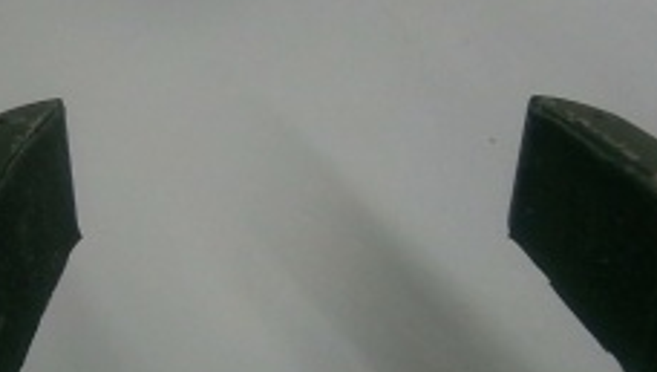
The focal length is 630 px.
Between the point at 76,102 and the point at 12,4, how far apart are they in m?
0.057

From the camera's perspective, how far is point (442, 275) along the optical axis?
144 mm

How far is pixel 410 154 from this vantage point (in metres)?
0.160

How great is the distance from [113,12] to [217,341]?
11.6cm

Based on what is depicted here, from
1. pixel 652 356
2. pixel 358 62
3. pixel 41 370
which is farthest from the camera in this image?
pixel 358 62

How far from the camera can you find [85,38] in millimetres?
193

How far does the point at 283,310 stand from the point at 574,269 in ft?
0.235

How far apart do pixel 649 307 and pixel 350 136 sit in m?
0.098

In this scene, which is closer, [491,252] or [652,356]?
[652,356]

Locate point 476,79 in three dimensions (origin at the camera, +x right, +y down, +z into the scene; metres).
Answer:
(0.038, -0.028, 0.168)

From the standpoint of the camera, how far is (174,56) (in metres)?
0.185

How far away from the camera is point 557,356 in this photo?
134mm

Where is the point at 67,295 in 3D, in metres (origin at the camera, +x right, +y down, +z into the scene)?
(-0.065, 0.028, 0.152)

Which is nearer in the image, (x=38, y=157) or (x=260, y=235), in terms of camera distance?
(x=38, y=157)

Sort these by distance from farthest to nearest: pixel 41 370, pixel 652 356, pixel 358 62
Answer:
pixel 358 62 > pixel 41 370 > pixel 652 356

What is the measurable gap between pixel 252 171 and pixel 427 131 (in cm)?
4.6

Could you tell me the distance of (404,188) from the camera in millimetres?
156

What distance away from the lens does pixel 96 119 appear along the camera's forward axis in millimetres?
177

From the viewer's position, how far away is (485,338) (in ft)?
0.449

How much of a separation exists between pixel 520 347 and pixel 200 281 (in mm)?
72

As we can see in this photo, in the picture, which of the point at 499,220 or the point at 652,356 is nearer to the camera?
the point at 652,356

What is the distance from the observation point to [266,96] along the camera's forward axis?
17.4 cm

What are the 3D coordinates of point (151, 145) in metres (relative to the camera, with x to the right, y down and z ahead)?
(-0.050, -0.011, 0.170)
